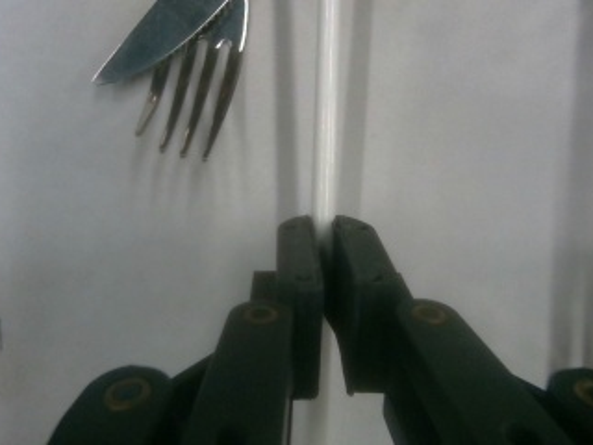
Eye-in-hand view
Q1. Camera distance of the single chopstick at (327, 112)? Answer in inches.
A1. 4.9 inches

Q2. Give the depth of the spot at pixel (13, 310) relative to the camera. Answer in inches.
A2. 4.5 inches

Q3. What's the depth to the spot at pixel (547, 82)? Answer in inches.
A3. 5.3 inches

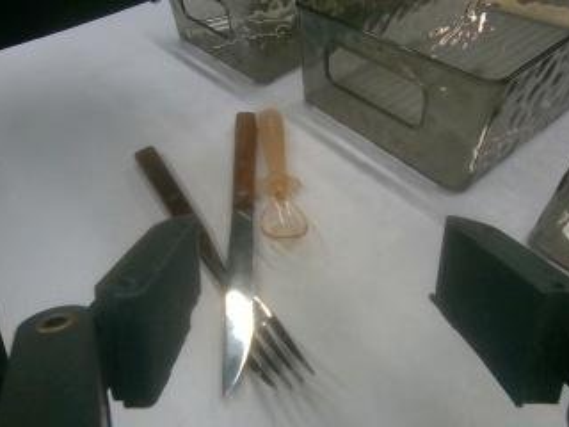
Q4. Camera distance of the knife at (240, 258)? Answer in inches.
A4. 8.3 inches

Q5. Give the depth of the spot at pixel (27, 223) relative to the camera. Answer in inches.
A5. 9.9 inches

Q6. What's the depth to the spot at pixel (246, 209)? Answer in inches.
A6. 9.2 inches

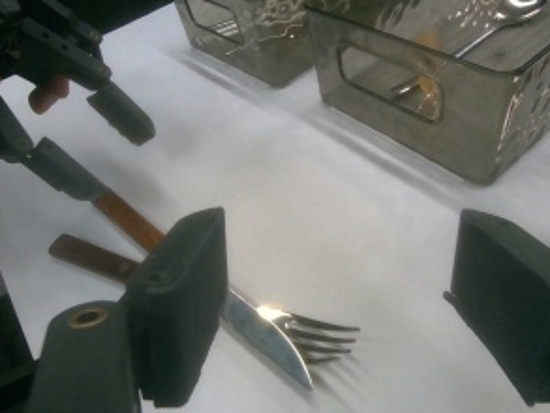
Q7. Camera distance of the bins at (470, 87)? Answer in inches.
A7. 7.7 inches

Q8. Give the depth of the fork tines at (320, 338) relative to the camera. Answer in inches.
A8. 7.7 inches

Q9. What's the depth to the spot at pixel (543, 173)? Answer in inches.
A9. 9.1 inches

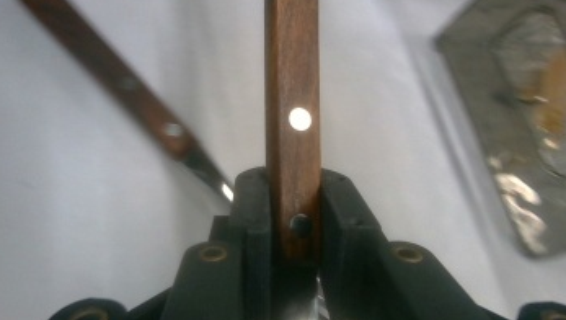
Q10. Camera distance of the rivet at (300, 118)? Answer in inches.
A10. 3.5 inches

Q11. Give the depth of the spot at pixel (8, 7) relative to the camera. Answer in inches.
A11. 5.7 inches

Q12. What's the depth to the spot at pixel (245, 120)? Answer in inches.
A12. 6.6 inches

